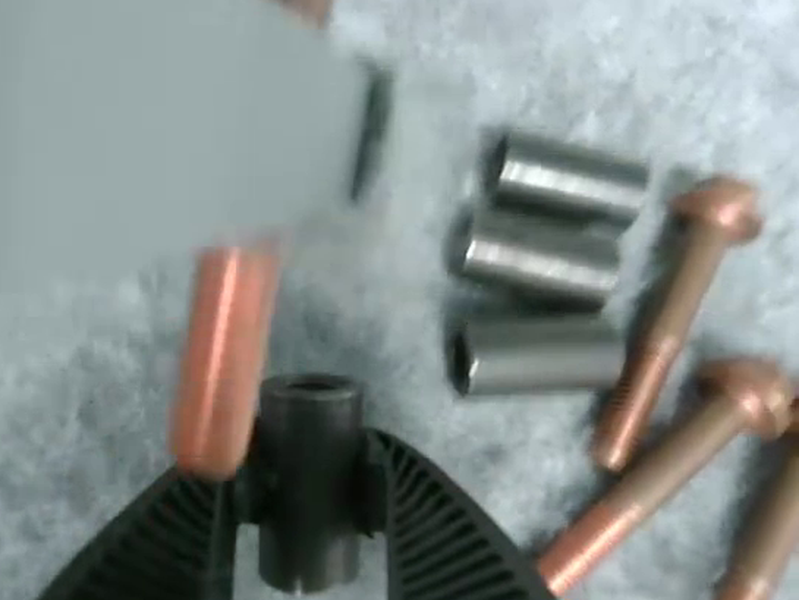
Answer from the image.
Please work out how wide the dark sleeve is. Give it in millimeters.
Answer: 23 mm
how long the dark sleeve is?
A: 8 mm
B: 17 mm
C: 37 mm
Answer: C
